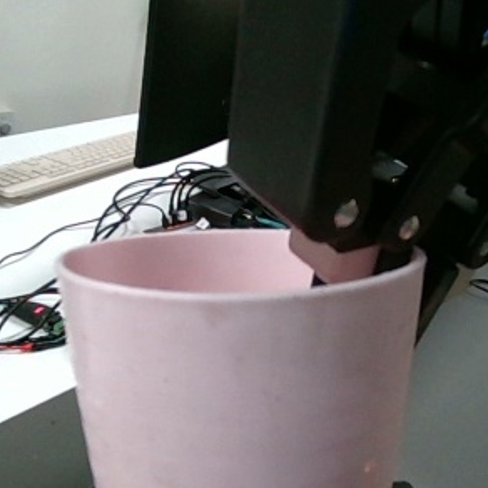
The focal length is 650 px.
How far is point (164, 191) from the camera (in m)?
1.193
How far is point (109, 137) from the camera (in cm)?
134.4
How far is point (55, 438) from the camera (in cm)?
68.5
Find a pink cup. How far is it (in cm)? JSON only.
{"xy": [243, 390], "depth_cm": 9.3}
